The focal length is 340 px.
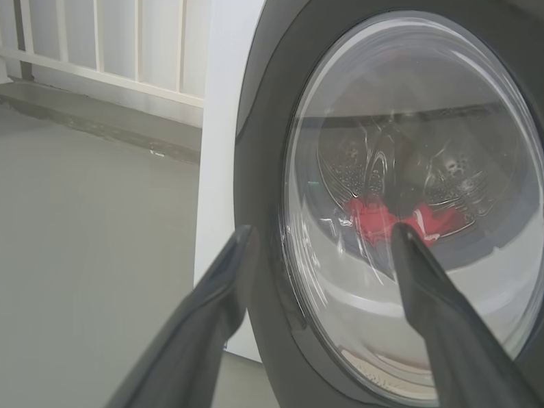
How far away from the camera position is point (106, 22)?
1078mm

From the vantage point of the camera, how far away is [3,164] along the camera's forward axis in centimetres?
108.7

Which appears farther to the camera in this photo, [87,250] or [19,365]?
[87,250]

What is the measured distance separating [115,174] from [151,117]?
0.279 metres

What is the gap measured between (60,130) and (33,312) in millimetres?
882

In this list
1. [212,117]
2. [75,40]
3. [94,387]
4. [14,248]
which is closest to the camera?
[212,117]

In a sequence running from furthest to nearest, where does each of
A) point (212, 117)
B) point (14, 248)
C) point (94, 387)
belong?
point (14, 248) → point (94, 387) → point (212, 117)

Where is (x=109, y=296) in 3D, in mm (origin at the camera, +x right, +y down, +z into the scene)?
(-330, 190, 748)

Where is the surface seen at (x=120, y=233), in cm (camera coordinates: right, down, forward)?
(-37.1, 7.1, 89.2)

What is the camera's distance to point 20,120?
135.7cm

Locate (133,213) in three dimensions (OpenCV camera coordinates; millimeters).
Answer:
(-367, 25, 960)

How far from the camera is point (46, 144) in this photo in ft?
4.012

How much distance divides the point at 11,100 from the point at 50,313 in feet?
3.110

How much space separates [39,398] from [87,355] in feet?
0.294

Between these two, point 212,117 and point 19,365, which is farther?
point 19,365

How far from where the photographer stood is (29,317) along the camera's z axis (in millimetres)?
675

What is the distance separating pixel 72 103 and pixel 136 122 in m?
0.241

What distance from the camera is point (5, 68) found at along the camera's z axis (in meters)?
1.219

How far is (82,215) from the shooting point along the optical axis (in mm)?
932

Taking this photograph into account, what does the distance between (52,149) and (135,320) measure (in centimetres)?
79.7

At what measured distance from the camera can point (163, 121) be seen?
4.179 feet

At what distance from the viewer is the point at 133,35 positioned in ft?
3.542
